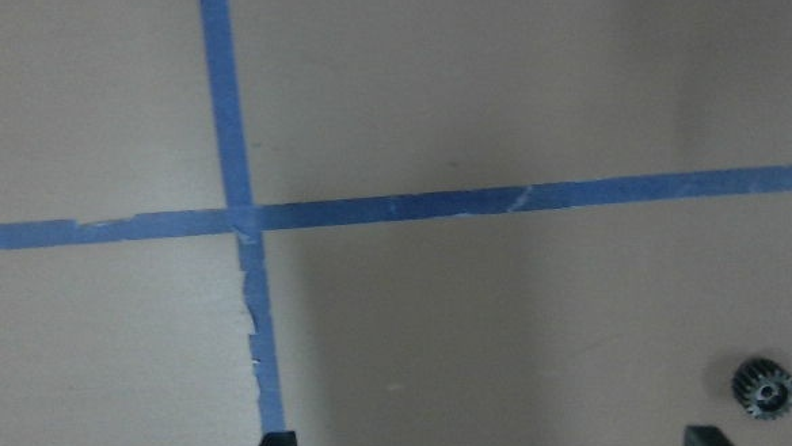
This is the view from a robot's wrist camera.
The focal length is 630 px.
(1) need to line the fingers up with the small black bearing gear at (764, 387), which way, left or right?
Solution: right
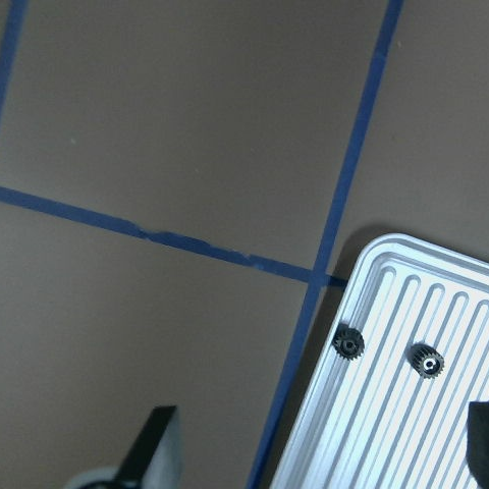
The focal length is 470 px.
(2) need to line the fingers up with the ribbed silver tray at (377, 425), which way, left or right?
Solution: right
